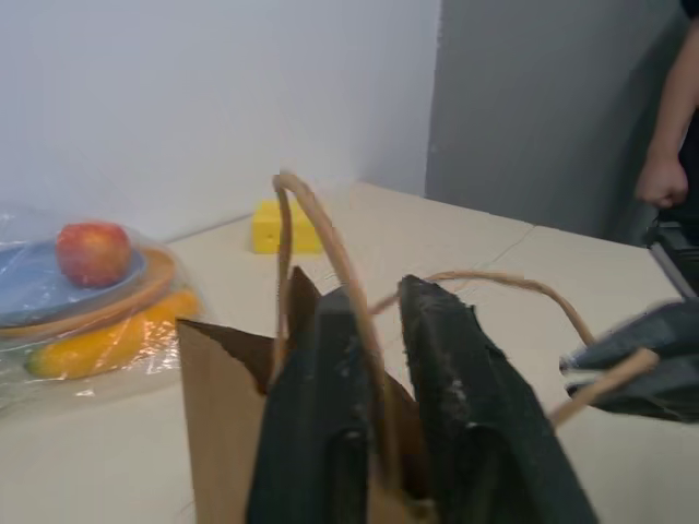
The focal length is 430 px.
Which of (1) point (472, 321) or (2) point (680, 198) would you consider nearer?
(1) point (472, 321)

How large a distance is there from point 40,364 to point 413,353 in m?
0.403

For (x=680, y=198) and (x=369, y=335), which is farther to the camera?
(x=680, y=198)

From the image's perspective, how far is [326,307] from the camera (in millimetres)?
76

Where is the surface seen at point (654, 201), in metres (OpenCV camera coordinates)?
(0.598, -0.120, 0.858)

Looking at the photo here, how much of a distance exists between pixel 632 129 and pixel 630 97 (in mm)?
66

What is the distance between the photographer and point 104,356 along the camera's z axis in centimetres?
37.1

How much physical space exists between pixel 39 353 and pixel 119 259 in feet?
0.412

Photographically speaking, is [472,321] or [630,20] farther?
[630,20]

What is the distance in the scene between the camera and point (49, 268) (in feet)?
1.411

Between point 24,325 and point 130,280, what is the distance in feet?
0.314

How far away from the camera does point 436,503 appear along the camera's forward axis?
66 mm

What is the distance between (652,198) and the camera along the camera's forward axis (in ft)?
2.810

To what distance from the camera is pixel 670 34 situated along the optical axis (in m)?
0.847

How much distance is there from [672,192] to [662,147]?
0.297 feet

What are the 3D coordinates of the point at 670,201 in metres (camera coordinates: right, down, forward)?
(0.626, -0.120, 0.856)

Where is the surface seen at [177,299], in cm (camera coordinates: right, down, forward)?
(-18.3, 4.0, 44.3)

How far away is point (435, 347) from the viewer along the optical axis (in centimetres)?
6.9

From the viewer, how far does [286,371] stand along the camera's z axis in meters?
0.067

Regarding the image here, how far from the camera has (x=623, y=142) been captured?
0.931 metres
